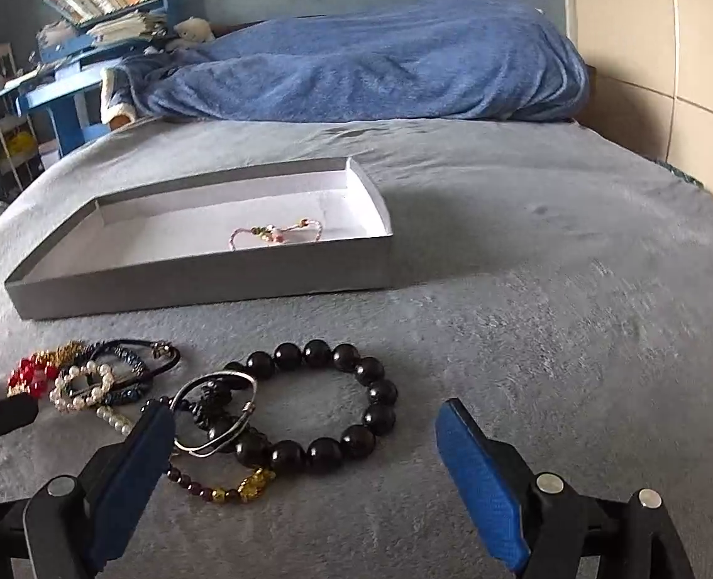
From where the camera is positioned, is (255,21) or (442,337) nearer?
(442,337)

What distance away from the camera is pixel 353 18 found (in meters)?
1.033

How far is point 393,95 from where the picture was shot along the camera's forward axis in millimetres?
896

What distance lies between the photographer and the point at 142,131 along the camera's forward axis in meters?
0.816

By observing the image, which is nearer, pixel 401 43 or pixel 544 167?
pixel 544 167

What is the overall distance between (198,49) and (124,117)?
438 mm

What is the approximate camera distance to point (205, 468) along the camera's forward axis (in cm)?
14.0

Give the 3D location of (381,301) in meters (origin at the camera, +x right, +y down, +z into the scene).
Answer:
(0.016, 0.007, 0.242)

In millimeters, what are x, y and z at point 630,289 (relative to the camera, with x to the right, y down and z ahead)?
(218, -3, 249)

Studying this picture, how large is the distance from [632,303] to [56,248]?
48.7 centimetres

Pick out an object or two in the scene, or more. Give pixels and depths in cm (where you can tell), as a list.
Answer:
- blue desk (68, 102)
- grey bedspread (588, 335): 20.9 cm
- black bead bracelet (337, 397)
- blue blanket (369, 64): 90.3 cm

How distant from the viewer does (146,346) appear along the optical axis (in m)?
0.203

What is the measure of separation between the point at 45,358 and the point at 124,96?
3.323ft

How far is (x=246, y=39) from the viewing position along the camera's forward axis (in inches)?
42.65

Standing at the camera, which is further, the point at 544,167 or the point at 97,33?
the point at 97,33

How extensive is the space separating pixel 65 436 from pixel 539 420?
0.233 metres

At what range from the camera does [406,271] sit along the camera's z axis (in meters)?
0.272

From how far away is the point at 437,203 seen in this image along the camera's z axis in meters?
0.384
